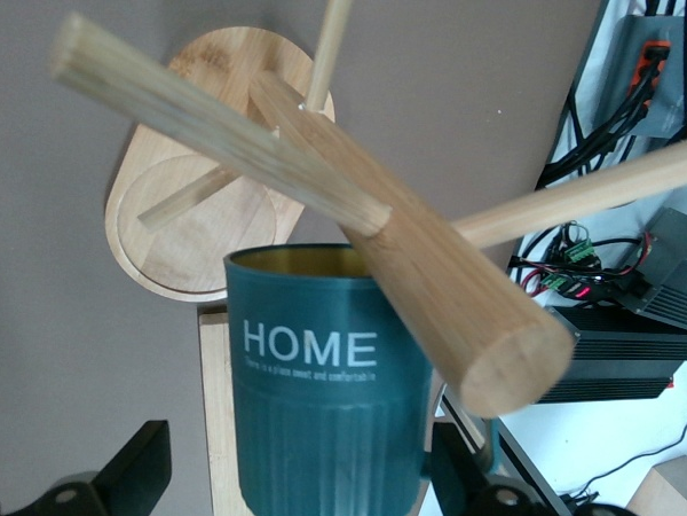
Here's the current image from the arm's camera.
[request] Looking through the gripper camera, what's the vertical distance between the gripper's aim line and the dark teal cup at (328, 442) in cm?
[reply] up: 1.3
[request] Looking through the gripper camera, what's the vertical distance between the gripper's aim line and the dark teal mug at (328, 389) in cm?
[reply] up: 3.1
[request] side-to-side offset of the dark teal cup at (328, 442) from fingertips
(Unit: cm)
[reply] right: 1.0
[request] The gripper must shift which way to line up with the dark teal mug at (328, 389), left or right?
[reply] right
